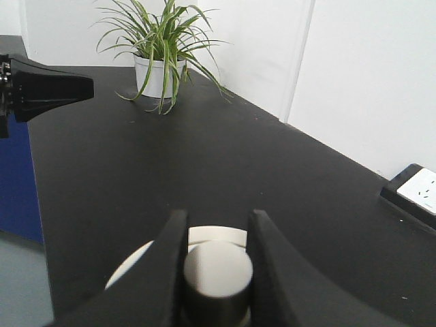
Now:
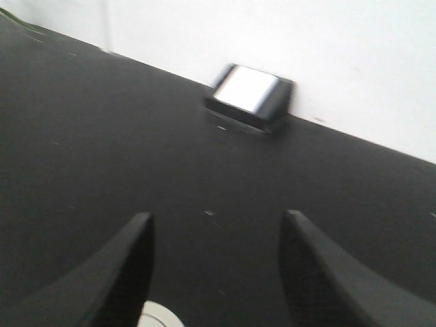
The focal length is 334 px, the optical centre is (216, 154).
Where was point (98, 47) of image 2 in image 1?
[275, 116]
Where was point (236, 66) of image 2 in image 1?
[420, 168]
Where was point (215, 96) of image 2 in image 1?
[397, 190]
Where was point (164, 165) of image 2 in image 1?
[352, 239]
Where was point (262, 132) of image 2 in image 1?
out of view
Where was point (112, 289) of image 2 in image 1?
on the gripper
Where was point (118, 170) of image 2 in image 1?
[313, 231]
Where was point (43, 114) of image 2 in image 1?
[245, 165]
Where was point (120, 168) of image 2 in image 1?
[314, 230]
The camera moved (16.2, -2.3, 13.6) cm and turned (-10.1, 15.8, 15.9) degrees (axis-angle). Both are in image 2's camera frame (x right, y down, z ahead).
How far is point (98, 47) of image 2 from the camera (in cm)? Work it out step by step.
Same point in image 1: (275, 116)
Lens distortion: small
With the camera's turn undone = (275, 116) rotated by (10.1, -15.8, -15.9) degrees = (162, 53)
Parallax in x = 162 - 98 = 64 px
Pixels from centre = 162 - 216 = -54 px
Depth = (focal length * move right - pixels from centre * move ahead) / parallax = (334 * 16.2 - (-54) * 13.6) / 64 = (5410.8 - (-734.4)) / 64 = 6145.2 / 64 = 96.0 cm
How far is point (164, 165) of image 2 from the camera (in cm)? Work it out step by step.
Same point in image 1: (352, 239)
Lens distortion: small
With the camera's turn undone = (352, 239) rotated by (10.1, -15.8, -15.9) degrees = (261, 150)
Parallax in x = 261 - 164 = 97 px
Pixels from centre = 261 - 216 = 45 px
Depth = (focal length * move right - pixels from centre * move ahead) / parallax = (334 * 16.2 - 45 * 13.6) / 97 = (5410.8 - 612) / 97 = 4798.8 / 97 = 49.5 cm
